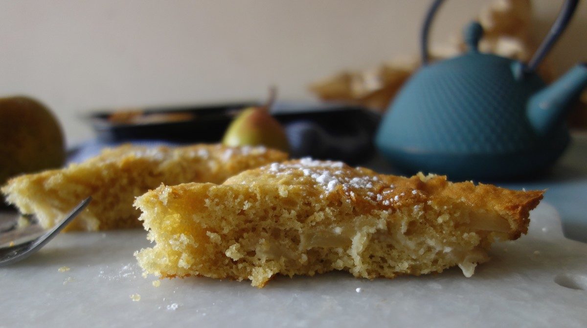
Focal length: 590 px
The estimated depth of the blurred yellow fruit at 256,129 from the camera is 19 in.
The estimated depth of the dark baking pan at 214,120 from the camera is 21 in.
The estimated depth of the textured teapot body at 469,121 from the camera is 16 in.
The estimated depth of the spot at pixel 97,190 from the camera is 14 in.
The estimated depth of the spot at pixel 409,138 from the camera is 17 in.
